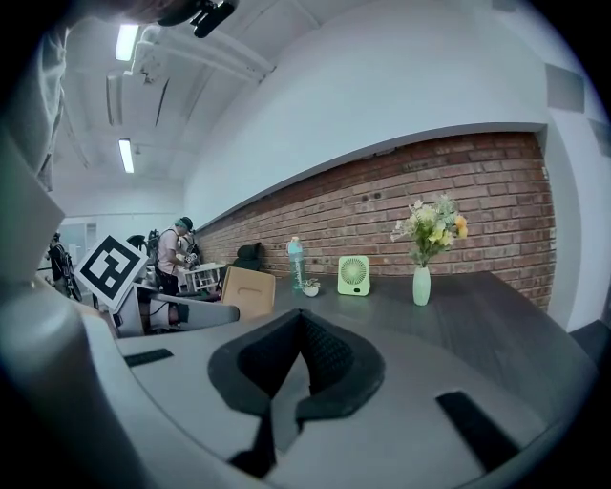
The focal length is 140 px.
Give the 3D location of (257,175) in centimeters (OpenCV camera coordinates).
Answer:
(-40.0, -55.8, 112.6)

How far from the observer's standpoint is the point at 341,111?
642mm

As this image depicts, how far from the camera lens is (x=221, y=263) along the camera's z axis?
208.0cm

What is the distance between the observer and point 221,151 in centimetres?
159.8

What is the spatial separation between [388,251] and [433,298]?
1.174ft

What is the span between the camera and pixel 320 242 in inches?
38.08

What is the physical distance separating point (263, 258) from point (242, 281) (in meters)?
1.22

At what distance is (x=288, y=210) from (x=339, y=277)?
2.307 ft

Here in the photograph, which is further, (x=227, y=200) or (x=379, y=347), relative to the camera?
(x=227, y=200)

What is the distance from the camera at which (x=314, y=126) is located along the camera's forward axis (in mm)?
757

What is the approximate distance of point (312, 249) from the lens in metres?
1.01

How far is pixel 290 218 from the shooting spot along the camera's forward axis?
1.11 meters

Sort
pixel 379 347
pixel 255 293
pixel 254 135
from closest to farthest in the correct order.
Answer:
pixel 255 293, pixel 379 347, pixel 254 135

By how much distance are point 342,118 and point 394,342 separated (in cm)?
99.5

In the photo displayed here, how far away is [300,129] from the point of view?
0.82 metres

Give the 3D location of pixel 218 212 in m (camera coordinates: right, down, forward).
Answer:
(-1.127, -0.373, 1.697)

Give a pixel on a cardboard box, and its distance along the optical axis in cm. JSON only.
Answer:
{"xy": [249, 291], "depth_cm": 20.6}

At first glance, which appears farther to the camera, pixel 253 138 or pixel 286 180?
pixel 253 138
